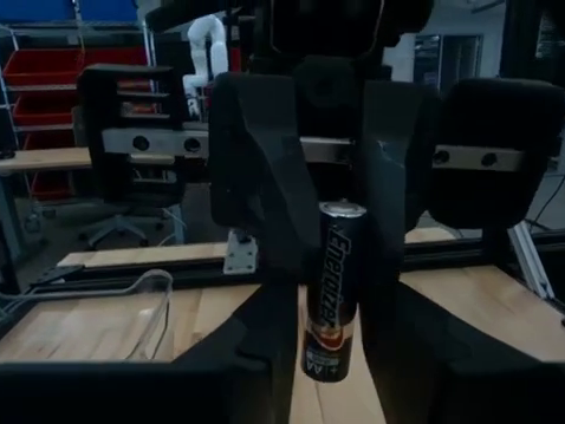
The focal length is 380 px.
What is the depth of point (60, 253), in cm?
290.0
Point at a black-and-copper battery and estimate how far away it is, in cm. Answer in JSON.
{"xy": [336, 282], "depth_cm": 9.1}
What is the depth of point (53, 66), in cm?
343.0
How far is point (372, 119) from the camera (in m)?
0.125
